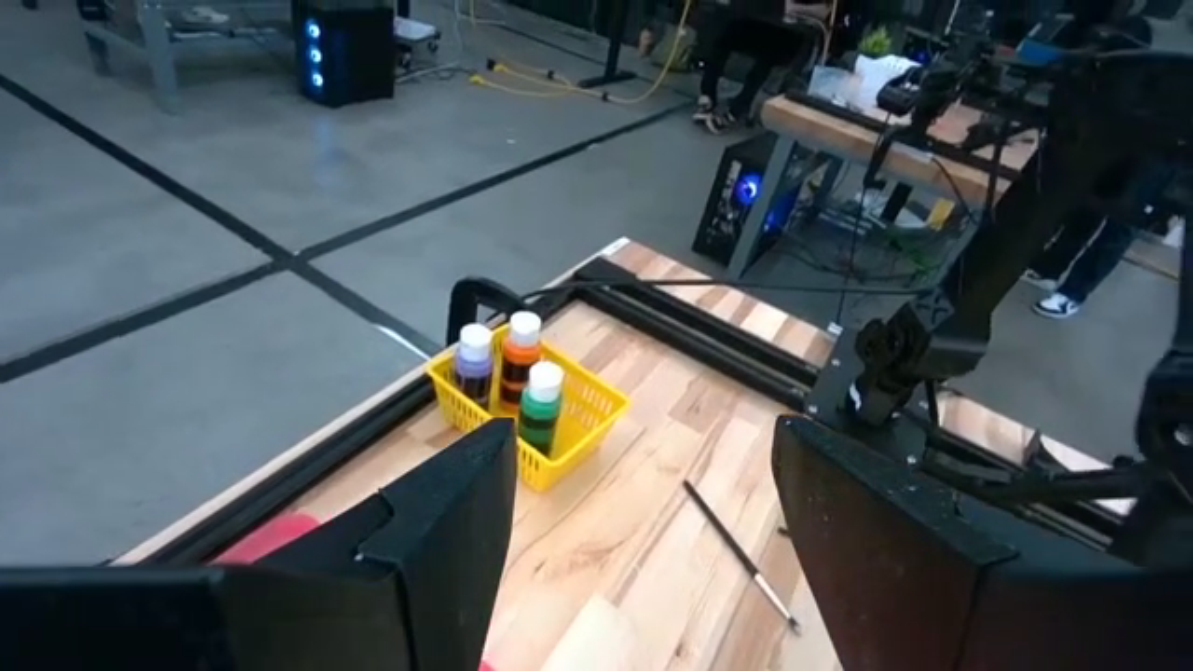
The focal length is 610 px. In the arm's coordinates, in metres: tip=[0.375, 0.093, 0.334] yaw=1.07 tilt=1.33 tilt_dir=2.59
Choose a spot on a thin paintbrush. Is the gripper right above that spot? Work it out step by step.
Thin paintbrush: at (737, 548)
Going straight down, the gripper lands: below the picture
Gap right in the picture: about 0.170 m
Gap up in the picture: about 0.245 m
Picture right, in the arm's axes = (cos(yaw), sin(yaw)) = (cos(1.07), sin(1.07)) = (0.480, 0.877)
Picture up, in the arm's axes = (-sin(yaw), cos(yaw)) = (-0.877, 0.480)
Move = gap right * picture right + gap up * picture up = 0.170 * (0.480, 0.877) + 0.245 * (-0.877, 0.480) = (-0.133, 0.267) m
Target = tip + move = (0.375, 0.093) + (-0.133, 0.267) = (0.242, 0.360) m
Length of the move = sqrt((-0.133)^2 + 0.267^2) = 0.298 m
Lined up (within 0.02 m)? 0.298 >= 0.02, so no
